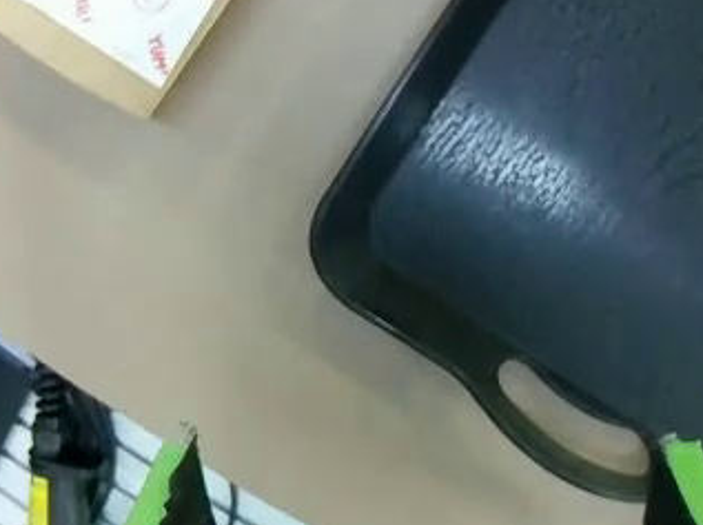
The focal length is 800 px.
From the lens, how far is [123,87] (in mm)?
330

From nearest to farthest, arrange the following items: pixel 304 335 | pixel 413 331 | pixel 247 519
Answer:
pixel 413 331
pixel 304 335
pixel 247 519

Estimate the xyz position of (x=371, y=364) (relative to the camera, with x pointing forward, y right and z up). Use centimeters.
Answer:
(35.5, 0.9, -4.5)

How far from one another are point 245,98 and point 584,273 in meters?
0.164

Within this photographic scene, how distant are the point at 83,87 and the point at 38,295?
0.321ft

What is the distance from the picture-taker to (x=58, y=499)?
495 mm

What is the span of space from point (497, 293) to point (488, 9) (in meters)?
0.120

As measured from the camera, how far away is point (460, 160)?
331mm

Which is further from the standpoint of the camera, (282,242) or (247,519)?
(247,519)

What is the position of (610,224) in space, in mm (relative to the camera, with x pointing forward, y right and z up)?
(334, 112, 16)

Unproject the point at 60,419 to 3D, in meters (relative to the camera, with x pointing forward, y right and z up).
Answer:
(0.495, -0.190, -0.102)

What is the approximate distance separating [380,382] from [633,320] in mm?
116

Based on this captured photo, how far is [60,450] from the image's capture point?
0.495 meters

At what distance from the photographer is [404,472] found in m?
0.363

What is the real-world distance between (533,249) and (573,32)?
94 millimetres

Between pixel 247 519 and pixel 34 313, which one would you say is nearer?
pixel 34 313

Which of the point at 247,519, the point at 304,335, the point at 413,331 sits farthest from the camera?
the point at 247,519

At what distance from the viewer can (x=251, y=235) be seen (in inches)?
13.65

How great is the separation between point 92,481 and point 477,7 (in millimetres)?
384

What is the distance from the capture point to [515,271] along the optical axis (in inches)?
13.36

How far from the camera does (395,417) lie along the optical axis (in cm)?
35.8

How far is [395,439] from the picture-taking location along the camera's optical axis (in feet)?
1.182

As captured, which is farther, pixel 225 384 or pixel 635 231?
pixel 225 384
